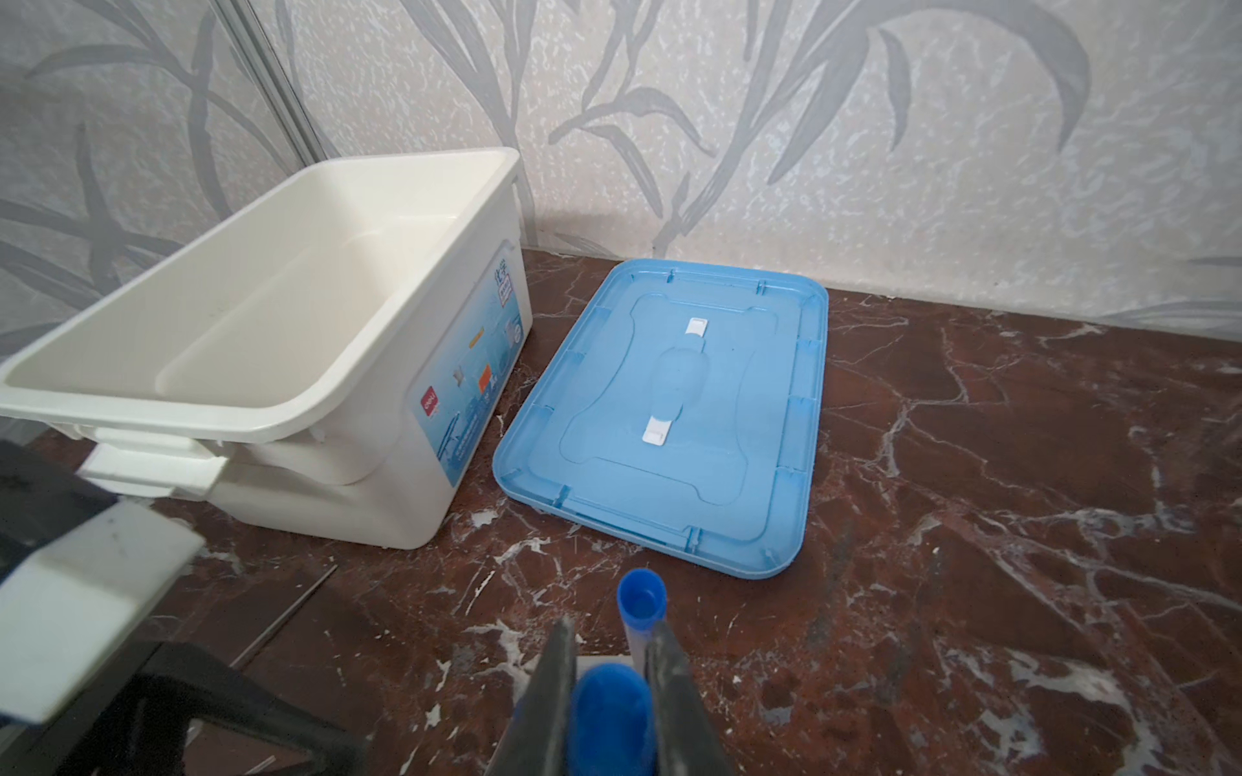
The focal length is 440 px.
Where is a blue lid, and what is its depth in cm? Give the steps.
Pixel: (657, 443)
Opposite edges: (555, 355), (815, 442)
Apparent size = sqrt((815 - 555)**2 + (442 - 355)**2) = 274 px
Physical size ~ 25.3 cm
Distance = focal length * physical size / apparent size = 440 * 25.3 / 274 = 40.6 cm
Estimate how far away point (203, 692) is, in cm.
15.2
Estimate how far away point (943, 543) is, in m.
0.30
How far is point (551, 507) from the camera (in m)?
0.33
